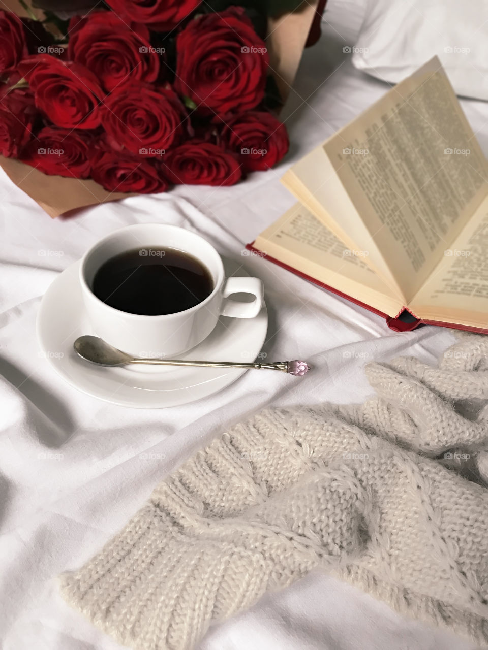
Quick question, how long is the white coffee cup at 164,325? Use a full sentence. The longest side of the white coffee cup at 164,325 is approximately 0.105 m.
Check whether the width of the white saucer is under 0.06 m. no
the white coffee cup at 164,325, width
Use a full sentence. The physical width of the white coffee cup at 164,325 comes out to 0.074 m.
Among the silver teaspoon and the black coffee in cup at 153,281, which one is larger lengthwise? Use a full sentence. When the silver teaspoon is compared to the black coffee in cup at 153,281, the one with the greater longest dimension is the silver teaspoon.
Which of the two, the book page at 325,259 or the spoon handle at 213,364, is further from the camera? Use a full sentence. Of the book page at 325,259 and the spoon handle at 213,364, the one farther from the camera is the book page.
